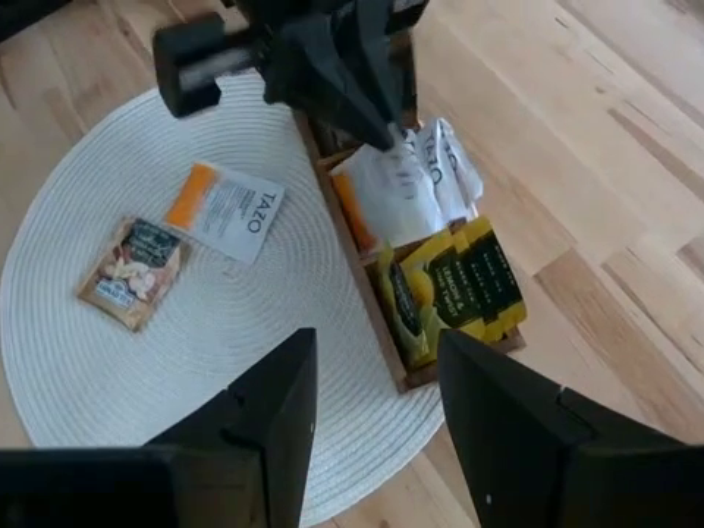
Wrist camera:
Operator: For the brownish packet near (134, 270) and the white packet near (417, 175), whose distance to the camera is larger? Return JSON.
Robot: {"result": "brownish packet"}
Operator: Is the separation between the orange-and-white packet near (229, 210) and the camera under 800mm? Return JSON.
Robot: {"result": true}
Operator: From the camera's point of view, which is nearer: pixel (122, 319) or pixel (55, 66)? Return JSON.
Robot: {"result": "pixel (122, 319)"}
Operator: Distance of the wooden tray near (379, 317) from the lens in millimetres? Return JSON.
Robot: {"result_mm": 308}
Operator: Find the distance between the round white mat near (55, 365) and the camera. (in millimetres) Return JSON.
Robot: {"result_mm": 340}
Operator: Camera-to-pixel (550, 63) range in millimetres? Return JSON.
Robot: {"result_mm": 392}
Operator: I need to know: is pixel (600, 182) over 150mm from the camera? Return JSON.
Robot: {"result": true}
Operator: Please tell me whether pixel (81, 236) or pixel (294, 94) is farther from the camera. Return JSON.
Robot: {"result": "pixel (81, 236)"}
